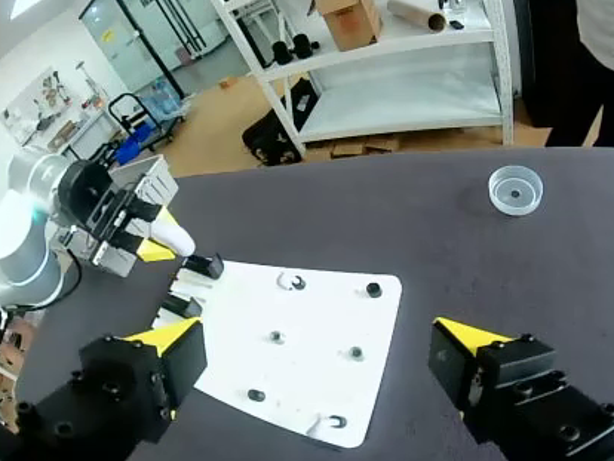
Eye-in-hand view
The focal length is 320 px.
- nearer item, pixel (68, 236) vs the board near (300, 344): The board near (300, 344)
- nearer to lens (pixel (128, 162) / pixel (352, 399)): Pixel (352, 399)
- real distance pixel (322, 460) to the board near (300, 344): 11.2 centimetres
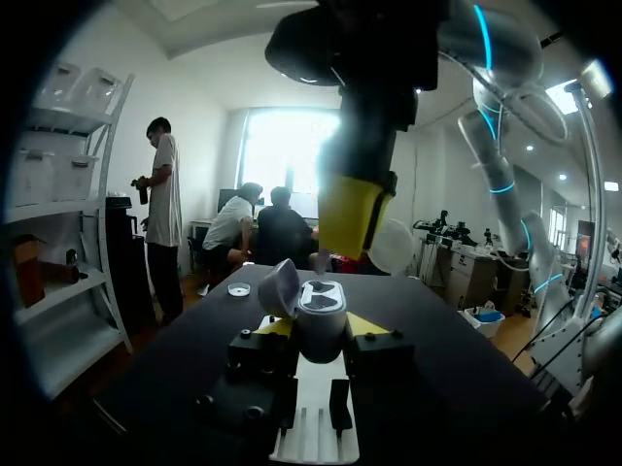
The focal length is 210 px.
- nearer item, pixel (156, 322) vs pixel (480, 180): Pixel (156, 322)
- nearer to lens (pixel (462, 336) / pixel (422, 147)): Pixel (462, 336)
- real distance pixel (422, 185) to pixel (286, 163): 207.4 centimetres
